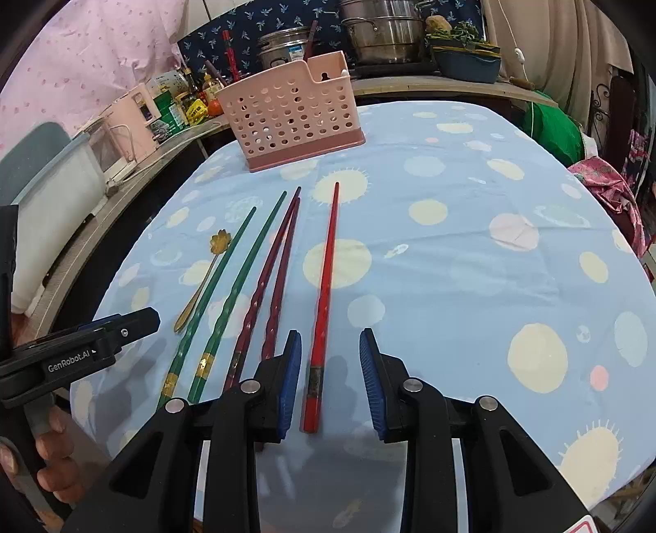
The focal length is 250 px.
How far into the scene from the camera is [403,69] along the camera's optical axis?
1.935 ft

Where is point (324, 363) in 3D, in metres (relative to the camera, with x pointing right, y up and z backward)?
(-0.003, -0.053, -0.147)

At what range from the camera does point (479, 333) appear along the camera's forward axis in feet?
0.430

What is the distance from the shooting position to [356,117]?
0.305m

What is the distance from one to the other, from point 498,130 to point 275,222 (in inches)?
15.00

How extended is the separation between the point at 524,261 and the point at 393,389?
15.2 centimetres

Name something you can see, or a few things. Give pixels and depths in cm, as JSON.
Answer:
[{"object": "red chopstick", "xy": [324, 299], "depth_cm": 17.5}]

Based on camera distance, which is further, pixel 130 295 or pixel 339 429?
pixel 130 295

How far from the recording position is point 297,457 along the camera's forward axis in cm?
11.2

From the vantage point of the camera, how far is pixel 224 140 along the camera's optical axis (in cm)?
72.2

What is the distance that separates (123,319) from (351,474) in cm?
16.5

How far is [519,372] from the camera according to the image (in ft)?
0.354

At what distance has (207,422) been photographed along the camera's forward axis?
0.065 metres

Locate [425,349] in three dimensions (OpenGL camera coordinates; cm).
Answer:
(5.6, -4.3, -13.6)

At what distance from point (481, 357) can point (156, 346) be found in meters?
0.255

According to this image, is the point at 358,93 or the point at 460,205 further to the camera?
the point at 358,93

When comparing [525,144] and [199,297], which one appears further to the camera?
[525,144]

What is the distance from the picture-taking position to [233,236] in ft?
0.846
